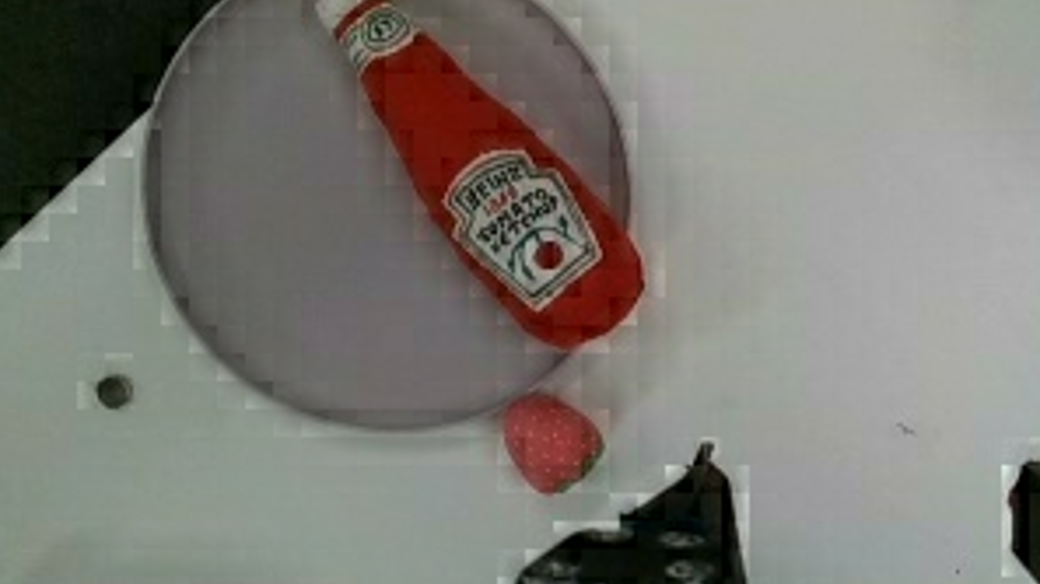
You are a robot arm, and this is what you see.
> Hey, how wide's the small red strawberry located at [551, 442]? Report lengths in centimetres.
Approximately 4.8 cm.
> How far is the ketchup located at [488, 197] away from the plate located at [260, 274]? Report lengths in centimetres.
Approximately 13.9 cm.
